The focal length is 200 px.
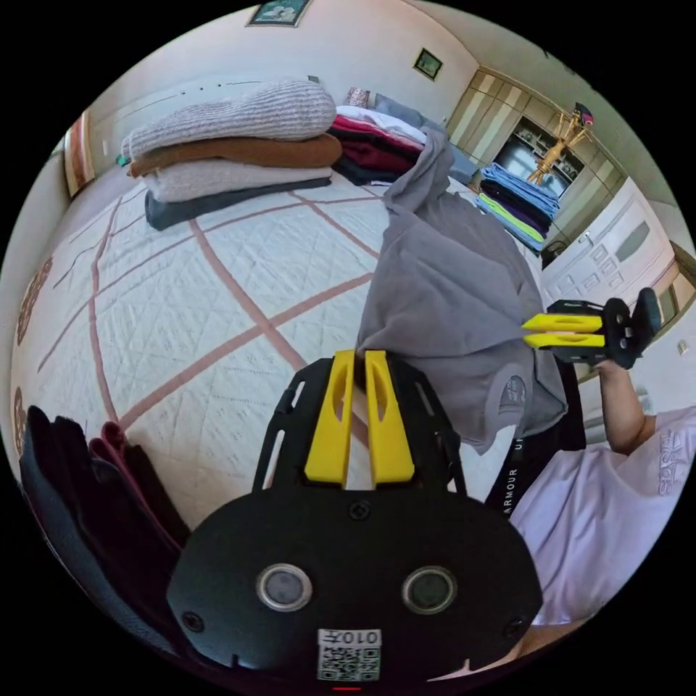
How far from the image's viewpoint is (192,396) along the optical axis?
0.149m

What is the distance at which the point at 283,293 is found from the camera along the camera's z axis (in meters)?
0.216

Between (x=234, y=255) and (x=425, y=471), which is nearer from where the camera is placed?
(x=425, y=471)

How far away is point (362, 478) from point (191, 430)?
5.99 inches

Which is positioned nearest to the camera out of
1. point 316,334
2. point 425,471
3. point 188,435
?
point 425,471

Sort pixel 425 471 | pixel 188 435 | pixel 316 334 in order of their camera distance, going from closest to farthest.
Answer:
pixel 425 471, pixel 188 435, pixel 316 334

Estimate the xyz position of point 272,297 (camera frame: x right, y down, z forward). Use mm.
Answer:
(-86, -63, 210)

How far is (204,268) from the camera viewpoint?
8.01 inches

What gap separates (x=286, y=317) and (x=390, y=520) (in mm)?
197

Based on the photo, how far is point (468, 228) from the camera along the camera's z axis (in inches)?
18.07

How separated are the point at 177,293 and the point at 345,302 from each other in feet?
0.668

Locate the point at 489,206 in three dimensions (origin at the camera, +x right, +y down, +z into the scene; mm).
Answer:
(657, -697, 671)

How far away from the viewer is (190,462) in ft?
0.409

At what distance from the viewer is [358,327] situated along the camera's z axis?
8.56 inches

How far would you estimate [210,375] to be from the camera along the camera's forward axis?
161mm

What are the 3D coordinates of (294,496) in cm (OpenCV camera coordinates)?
(-1.6, 4.1, 4.9)

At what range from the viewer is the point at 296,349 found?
19.0cm

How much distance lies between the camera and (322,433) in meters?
0.075

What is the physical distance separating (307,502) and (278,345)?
0.160 m

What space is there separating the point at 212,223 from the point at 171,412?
28.2 cm

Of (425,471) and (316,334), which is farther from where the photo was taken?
(316,334)

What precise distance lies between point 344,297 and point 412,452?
19.6 cm

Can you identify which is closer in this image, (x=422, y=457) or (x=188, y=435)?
(x=422, y=457)
